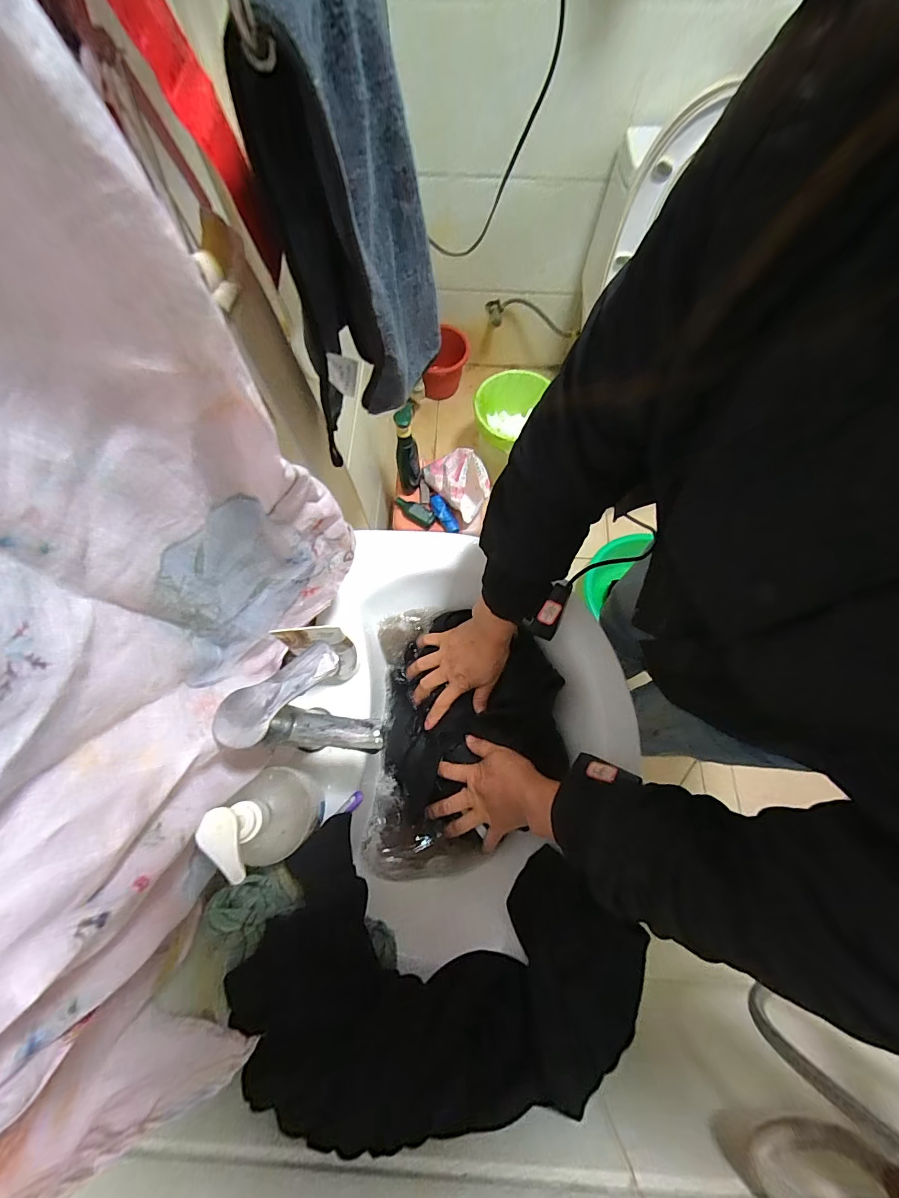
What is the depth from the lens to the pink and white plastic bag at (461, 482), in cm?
110.7
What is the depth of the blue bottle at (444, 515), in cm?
115.3
